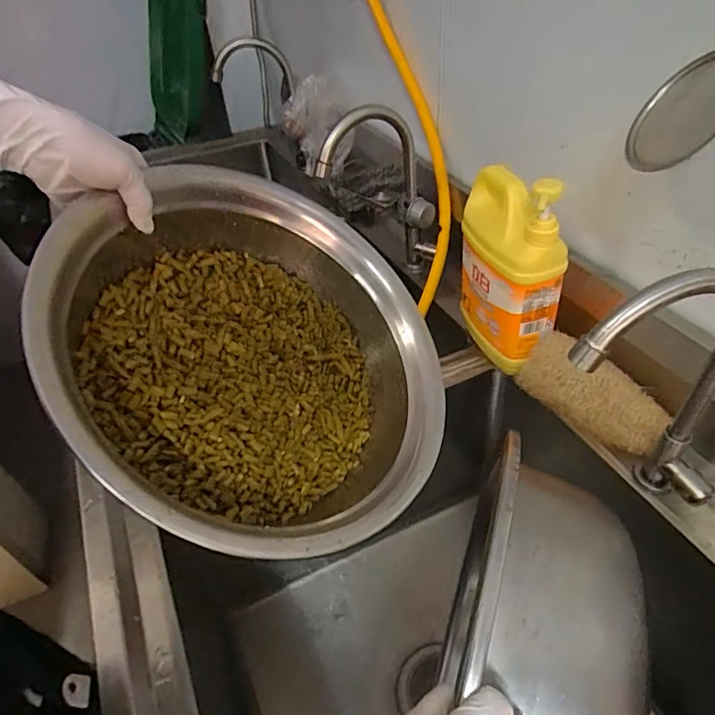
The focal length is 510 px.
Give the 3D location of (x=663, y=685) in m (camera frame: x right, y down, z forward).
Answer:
(0.365, 0.391, 0.577)

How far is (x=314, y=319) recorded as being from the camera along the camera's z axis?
563mm

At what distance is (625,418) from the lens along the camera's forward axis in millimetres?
512

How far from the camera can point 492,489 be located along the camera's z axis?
1.476 feet

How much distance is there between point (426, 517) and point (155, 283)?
523 millimetres

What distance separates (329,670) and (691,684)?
16.91 inches

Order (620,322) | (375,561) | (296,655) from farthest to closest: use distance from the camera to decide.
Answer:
1. (375,561)
2. (296,655)
3. (620,322)

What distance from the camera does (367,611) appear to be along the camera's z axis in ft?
2.23

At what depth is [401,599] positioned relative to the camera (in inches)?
26.97

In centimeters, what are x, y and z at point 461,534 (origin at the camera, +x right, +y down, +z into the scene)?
(16.2, 27.5, 77.8)

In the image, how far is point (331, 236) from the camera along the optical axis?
55.4 cm

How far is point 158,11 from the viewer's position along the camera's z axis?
1.57 metres

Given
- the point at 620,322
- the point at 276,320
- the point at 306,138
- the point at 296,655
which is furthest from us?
the point at 306,138

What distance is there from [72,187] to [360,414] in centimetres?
31.8

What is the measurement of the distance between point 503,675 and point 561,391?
35.2 cm

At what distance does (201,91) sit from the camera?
150.5 centimetres

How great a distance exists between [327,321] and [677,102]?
37.4cm

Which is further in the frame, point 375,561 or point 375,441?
point 375,561

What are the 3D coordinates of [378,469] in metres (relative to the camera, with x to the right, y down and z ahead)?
(0.022, 0.117, 0.529)

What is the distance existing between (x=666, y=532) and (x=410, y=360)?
38.5cm

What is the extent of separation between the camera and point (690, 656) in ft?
1.85

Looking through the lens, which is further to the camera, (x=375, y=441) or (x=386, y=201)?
(x=386, y=201)

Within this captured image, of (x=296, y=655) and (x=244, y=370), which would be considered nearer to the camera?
(x=244, y=370)
